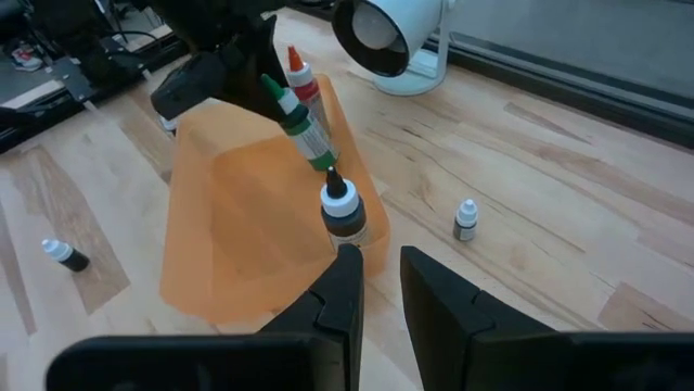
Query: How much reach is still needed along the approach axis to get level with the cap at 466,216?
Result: approximately 18.8 cm
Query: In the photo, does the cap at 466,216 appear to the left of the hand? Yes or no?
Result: no
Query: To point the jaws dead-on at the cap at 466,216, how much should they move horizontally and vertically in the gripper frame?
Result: 9.2 cm right, 6.7 cm down
